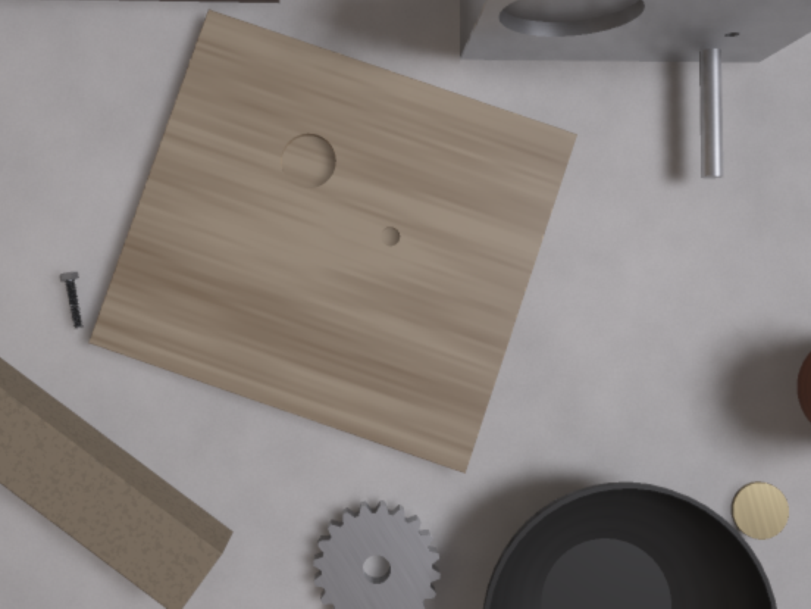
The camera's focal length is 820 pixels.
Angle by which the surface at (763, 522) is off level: 0°
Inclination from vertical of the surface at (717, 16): 0°
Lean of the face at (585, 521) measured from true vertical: 58°
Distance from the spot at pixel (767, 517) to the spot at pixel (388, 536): 14.2 centimeters
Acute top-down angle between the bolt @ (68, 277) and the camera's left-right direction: 79°
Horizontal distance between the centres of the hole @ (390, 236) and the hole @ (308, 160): 4.2 centimeters
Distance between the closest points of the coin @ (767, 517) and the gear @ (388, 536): 11.1 centimeters
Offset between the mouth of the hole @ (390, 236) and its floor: 0.3 centimeters
